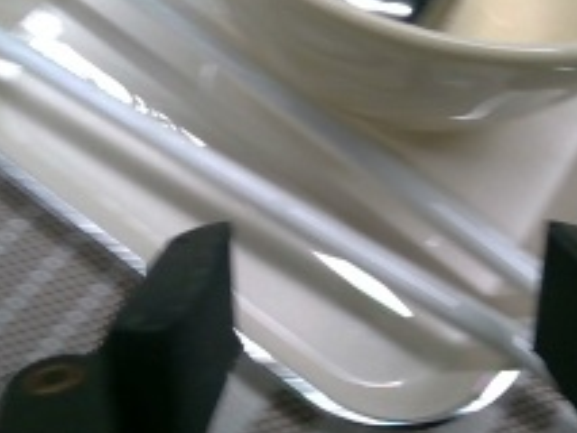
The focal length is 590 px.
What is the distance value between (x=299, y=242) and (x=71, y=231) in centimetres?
5.4

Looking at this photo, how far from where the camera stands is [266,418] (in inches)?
5.16

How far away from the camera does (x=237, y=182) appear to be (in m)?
0.15

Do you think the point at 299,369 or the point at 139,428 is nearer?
the point at 139,428

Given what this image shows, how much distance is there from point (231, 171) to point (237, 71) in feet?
0.09

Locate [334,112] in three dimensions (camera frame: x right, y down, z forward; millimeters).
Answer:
(12, -27, 152)

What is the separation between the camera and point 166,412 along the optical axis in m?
0.07

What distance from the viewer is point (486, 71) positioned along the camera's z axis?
0.09m

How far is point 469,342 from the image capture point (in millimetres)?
135

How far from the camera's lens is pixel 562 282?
0.09m

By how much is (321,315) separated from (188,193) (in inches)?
1.71

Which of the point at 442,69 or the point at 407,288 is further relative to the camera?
the point at 407,288

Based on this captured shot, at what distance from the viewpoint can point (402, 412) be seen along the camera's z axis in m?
0.13

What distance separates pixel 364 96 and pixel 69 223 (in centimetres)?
7.8

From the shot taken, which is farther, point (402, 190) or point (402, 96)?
point (402, 190)

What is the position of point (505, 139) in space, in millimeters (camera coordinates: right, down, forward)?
(57, -20, 151)

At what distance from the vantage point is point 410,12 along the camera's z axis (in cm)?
12.8
